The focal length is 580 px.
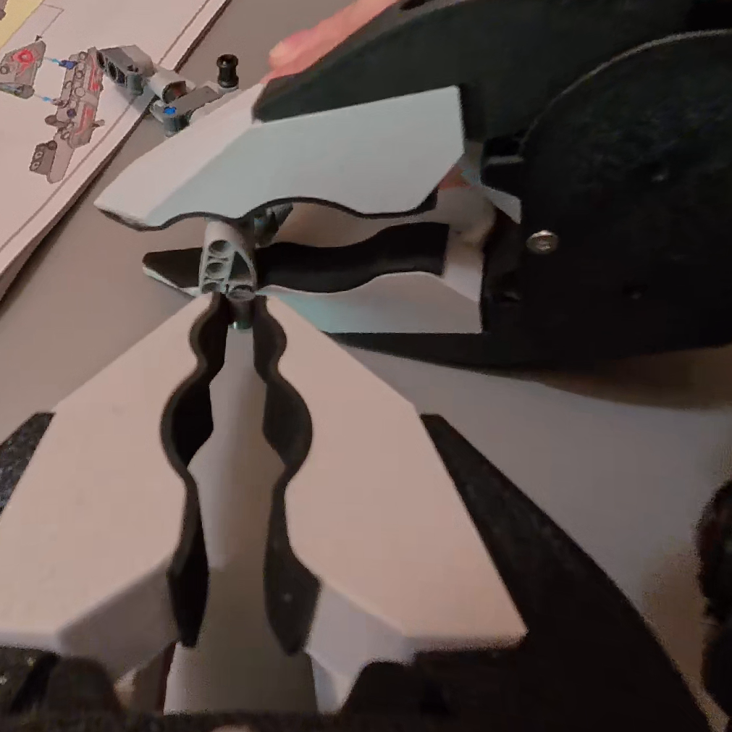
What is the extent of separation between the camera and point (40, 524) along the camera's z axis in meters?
0.069

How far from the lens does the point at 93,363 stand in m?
0.165

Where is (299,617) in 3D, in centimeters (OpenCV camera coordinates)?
(-0.9, 3.1, 7.2)

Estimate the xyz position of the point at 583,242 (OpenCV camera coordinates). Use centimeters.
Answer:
(4.1, -2.5, 12.9)

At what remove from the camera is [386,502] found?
0.083m

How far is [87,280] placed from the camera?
0.176 meters

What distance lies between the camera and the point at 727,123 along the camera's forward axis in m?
0.107

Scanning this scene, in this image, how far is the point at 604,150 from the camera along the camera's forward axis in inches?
4.43

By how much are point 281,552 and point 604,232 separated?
0.299 ft

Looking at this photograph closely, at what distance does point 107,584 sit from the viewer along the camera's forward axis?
6.4 cm

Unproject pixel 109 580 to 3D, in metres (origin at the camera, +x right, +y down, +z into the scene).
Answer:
(-0.031, 0.026, 0.064)

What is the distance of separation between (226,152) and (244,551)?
0.099m

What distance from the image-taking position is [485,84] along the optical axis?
0.108 m

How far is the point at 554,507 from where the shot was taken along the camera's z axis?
0.167m
